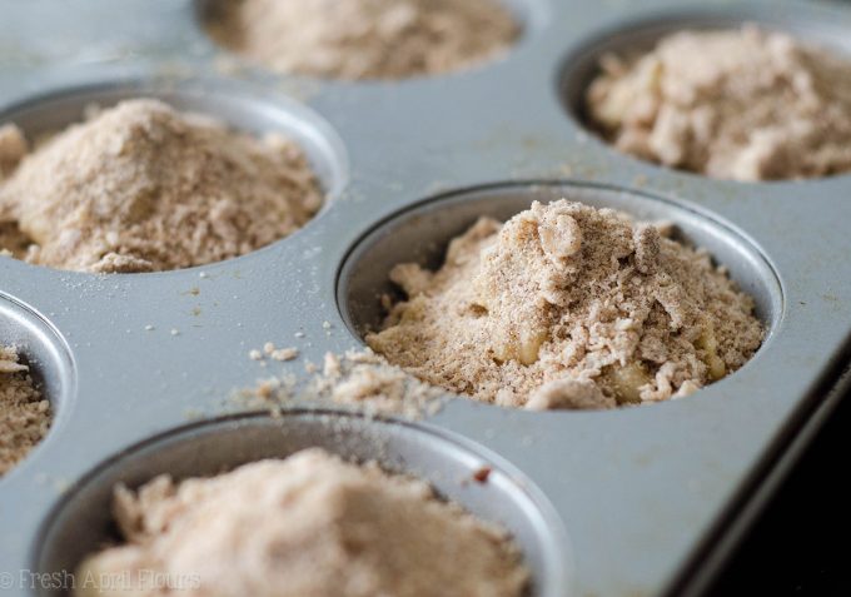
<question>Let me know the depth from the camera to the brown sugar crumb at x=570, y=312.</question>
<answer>Roughly 24.6 centimeters from the viewpoint.</answer>
